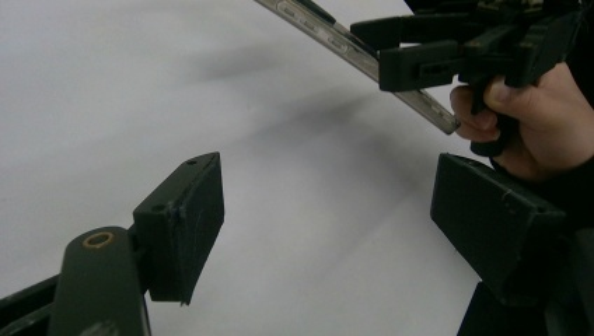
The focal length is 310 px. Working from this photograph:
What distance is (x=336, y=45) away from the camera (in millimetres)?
167

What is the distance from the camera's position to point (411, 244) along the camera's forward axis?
0.890ft

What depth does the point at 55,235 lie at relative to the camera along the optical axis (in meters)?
0.145

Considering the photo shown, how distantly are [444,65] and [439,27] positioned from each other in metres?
0.076

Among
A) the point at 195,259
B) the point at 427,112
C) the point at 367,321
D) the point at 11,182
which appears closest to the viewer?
the point at 195,259

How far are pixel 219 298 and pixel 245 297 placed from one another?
0.016 m

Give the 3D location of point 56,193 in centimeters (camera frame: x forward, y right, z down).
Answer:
(15.3, -12.2, 1.3)

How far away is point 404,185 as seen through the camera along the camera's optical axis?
0.301m

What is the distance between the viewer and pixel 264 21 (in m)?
0.294

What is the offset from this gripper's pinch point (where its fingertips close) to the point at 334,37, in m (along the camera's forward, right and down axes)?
(0.052, 0.011, -0.079)

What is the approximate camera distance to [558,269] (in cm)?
6.5

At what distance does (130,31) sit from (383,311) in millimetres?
274

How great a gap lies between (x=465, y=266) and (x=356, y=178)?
0.478ft

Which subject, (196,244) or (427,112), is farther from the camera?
(427,112)

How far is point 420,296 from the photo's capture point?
25.2cm

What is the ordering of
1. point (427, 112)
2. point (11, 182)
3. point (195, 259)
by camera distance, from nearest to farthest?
1. point (195, 259)
2. point (11, 182)
3. point (427, 112)

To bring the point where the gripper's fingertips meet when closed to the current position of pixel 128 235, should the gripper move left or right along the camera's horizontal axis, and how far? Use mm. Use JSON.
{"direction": "left", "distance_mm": 46}

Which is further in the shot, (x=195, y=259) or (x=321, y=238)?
(x=321, y=238)

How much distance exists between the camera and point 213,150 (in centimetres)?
20.9

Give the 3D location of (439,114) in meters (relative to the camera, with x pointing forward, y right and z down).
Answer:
(0.188, 0.088, -0.034)

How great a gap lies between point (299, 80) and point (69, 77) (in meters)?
0.175

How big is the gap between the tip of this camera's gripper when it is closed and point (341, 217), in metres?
0.136

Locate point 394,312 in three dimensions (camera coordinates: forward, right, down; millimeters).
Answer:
(231, 74, 111)

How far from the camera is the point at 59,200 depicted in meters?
0.152

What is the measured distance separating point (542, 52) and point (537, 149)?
93 millimetres

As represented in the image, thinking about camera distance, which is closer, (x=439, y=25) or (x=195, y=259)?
(x=195, y=259)

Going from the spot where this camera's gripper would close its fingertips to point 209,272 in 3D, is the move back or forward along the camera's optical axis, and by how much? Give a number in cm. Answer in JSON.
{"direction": "forward", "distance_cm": 6.1}
